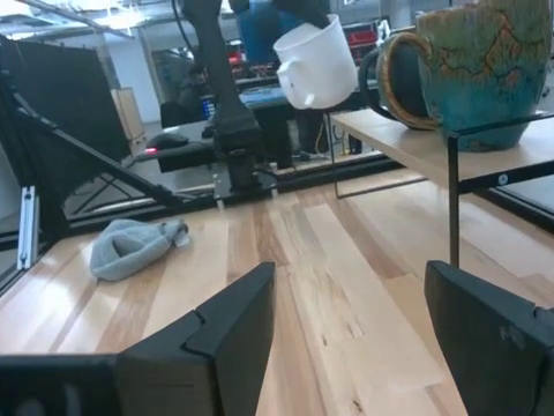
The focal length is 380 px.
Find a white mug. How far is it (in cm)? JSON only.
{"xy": [317, 71], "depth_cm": 48.6}
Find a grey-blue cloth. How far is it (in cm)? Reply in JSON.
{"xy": [133, 243], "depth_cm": 53.9}
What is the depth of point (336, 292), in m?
0.42
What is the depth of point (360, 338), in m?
0.35
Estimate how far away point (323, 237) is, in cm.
55.2
